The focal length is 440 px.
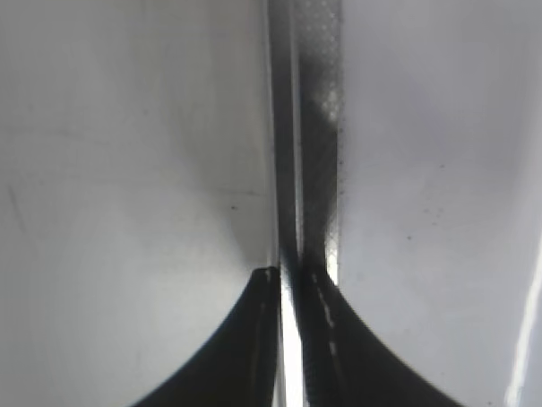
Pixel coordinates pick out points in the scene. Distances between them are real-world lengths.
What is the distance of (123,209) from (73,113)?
0.032 m

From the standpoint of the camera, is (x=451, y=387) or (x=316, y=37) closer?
(x=316, y=37)

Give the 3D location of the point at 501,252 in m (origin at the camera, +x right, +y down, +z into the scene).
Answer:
(0.077, 0.016, 0.150)

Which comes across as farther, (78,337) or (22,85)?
(78,337)

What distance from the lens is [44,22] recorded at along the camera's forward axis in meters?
0.113

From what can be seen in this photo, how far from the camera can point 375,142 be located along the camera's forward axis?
0.131m

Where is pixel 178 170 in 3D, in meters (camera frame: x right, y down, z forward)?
(-0.028, -0.010, 0.133)

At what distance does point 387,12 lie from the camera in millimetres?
115

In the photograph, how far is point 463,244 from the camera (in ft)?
0.483

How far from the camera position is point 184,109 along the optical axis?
0.411 feet

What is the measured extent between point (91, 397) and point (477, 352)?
0.141 m

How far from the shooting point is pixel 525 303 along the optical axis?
0.518ft

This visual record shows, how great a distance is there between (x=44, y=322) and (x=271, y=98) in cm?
10.8

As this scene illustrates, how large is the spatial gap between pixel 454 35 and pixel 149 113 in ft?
0.287

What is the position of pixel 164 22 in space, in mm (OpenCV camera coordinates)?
(-28, -47, 114)

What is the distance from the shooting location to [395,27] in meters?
0.117

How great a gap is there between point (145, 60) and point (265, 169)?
0.045 meters

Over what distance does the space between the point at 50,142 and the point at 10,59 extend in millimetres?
24

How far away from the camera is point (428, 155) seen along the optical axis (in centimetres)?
13.4

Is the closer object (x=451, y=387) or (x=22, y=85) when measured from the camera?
(x=22, y=85)

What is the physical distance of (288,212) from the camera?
13.9 centimetres
